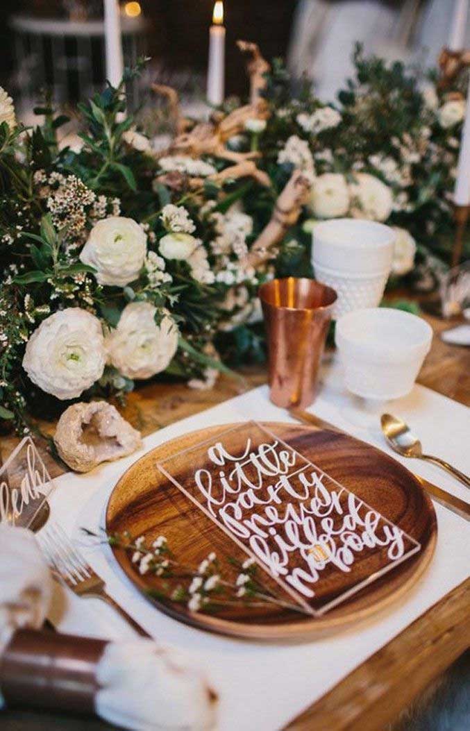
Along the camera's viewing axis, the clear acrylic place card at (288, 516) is 79.0 cm out.
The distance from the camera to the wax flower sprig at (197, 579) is 72.4 cm.
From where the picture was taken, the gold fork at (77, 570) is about 75.5 cm away.
